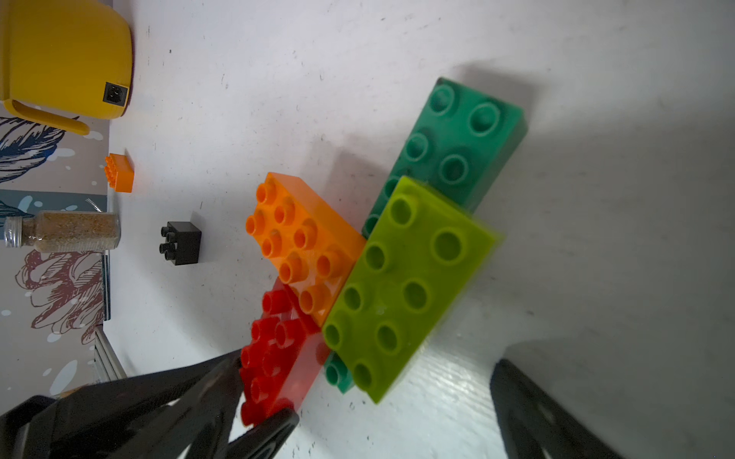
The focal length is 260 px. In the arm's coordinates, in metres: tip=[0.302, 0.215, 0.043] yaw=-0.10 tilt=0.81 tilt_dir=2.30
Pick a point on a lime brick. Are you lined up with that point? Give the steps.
Lime brick: at (406, 285)
Going straight down, the gripper lands at: (366, 374)
Error right in the image ≈ 0.021 m
Error up in the image ≈ 0.033 m
Image right, in the arm's axes = (cos(yaw), sin(yaw)) = (cos(-0.10), sin(-0.10)) = (0.995, -0.100)
Image up, in the arm's axes = (-sin(yaw), cos(yaw)) = (0.100, 0.995)
Move = error right × image right + error up × image up = 0.021 × (0.995, -0.100) + 0.033 × (0.100, 0.995) = (0.024, 0.031) m
Target = tip + move = (0.302, 0.215) + (0.024, 0.031) = (0.326, 0.246) m
Length of the move = √(0.024² + 0.031²) = 0.039 m
Lined up (within 0.02 m)? 0.039 ≥ 0.02, so no
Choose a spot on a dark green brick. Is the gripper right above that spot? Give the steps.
Dark green brick: at (458, 146)
Going straight down, the gripper lands at: (366, 374)
Error right in the image ≈ 0.032 m
Error up in the image ≈ 0.076 m
Image right, in the arm's axes = (cos(yaw), sin(yaw)) = (cos(-0.10), sin(-0.10)) = (0.995, -0.100)
Image up, in the arm's axes = (-sin(yaw), cos(yaw)) = (0.100, 0.995)
Move = error right × image right + error up × image up = 0.032 × (0.995, -0.100) + 0.076 × (0.100, 0.995) = (0.039, 0.072) m
Target = tip + move = (0.302, 0.215) + (0.039, 0.072) = (0.341, 0.287) m
Length of the move = √(0.039² + 0.072²) = 0.082 m
Lined up (within 0.02 m)? 0.082 ≥ 0.02, so no
